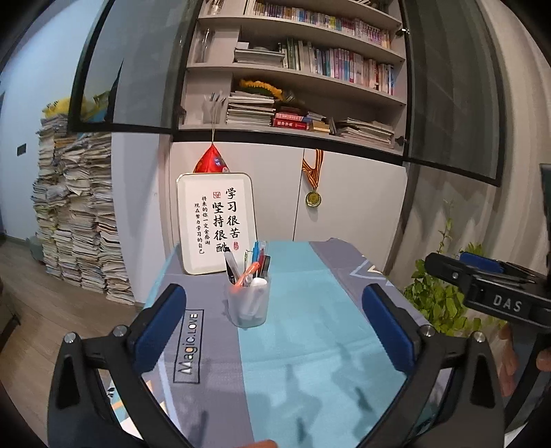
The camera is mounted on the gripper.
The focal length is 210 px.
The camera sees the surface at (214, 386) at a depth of 21.5 centimeters.
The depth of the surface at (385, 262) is 102.6 centimeters.
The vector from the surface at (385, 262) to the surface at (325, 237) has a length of 41.9 centimeters.
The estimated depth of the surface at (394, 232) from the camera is 96.5 centimeters.
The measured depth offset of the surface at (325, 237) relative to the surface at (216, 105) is 21.1 centimeters.
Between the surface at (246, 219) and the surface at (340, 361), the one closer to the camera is the surface at (340, 361).
